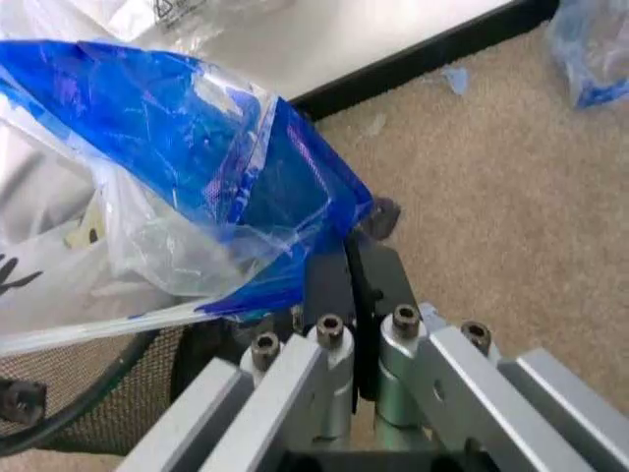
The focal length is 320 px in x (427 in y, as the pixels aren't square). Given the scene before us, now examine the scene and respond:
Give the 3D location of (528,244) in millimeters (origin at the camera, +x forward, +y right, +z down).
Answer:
(409, 281, 5)

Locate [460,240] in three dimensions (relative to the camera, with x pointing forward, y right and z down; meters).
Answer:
(0.437, 0.205, 0.001)

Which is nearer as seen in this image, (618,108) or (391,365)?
(391,365)

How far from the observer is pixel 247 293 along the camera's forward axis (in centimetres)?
13.0

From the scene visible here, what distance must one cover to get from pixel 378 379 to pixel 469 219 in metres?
0.408

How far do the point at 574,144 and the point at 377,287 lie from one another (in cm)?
50.7

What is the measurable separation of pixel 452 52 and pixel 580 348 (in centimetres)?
40.2

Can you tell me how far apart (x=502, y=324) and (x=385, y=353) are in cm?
36.2

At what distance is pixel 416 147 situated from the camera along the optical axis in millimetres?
521

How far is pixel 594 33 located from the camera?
0.465 meters

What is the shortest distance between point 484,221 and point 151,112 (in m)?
0.438

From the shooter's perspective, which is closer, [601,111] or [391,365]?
[391,365]

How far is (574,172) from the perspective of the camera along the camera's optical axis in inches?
16.95

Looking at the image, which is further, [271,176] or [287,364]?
[271,176]

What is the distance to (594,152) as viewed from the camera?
434mm

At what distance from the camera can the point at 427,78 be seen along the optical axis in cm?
57.2

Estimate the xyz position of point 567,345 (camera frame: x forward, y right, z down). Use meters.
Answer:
(0.351, 0.286, 0.089)

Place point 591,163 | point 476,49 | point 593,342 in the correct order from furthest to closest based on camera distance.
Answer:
point 476,49 > point 591,163 > point 593,342

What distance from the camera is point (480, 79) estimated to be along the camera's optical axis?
541 mm

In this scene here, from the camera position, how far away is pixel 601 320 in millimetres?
352

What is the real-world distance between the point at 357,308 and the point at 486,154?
46.5 cm

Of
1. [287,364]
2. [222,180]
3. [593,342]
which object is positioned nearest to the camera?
[287,364]

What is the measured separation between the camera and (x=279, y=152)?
0.407 feet
